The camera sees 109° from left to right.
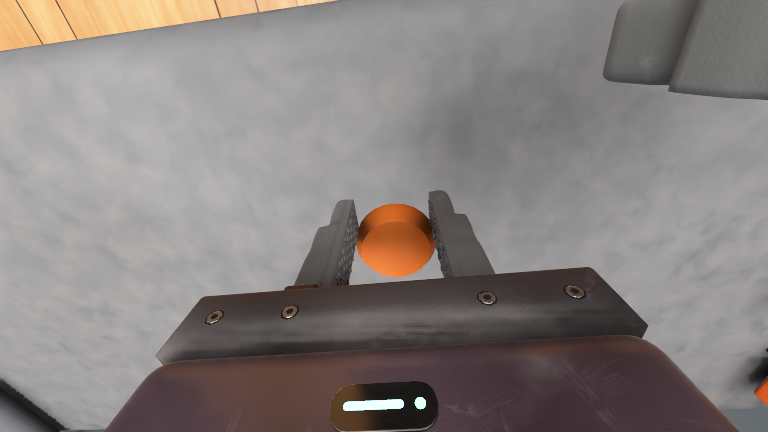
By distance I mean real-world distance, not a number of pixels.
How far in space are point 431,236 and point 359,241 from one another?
1.66 inches

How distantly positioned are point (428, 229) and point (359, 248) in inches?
1.66

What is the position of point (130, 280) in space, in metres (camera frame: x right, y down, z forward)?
(-0.423, 0.108, 0.461)

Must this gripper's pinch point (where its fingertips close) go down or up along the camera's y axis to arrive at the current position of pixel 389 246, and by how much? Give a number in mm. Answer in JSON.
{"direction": "down", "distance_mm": 21}

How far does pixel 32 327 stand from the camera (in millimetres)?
525

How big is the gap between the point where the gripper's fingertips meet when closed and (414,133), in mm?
198

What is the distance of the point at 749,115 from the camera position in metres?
0.32

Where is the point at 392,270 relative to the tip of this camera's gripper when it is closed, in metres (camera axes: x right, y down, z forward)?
(0.000, 0.037, 0.005)

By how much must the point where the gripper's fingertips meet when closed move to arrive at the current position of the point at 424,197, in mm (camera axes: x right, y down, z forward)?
(50, -22, 210)

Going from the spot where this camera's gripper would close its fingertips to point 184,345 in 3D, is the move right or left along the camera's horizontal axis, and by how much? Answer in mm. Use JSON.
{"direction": "left", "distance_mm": 53}

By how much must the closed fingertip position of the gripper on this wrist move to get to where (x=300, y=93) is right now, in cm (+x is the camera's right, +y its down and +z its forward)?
(-10.0, -13.6, 15.1)

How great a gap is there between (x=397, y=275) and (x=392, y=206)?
4.4cm

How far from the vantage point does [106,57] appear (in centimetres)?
31.0

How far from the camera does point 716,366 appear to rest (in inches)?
20.97

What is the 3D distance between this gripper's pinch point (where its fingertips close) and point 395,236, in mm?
17

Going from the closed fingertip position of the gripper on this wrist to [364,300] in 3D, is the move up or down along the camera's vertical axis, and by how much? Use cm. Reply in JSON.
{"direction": "down", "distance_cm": 2.6}

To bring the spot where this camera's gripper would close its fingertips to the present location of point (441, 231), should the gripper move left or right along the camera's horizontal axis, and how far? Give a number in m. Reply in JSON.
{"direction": "right", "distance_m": 0.020}

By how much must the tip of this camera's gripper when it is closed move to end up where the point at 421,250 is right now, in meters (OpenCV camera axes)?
(0.017, 0.024, -0.003)

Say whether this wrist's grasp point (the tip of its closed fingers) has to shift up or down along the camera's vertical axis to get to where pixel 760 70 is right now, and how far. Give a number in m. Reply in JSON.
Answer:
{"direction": "up", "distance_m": 0.021}

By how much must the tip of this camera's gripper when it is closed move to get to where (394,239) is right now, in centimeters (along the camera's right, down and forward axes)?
(0.1, 1.7, -0.6)
